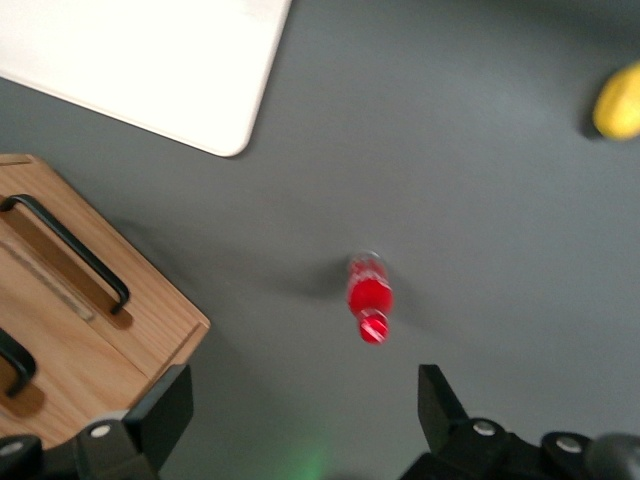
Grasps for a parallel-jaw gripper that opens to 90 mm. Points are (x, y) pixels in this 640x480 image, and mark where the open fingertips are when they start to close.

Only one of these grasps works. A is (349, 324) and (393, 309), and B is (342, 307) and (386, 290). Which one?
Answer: A

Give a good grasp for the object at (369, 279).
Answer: [[339, 328], [402, 301]]

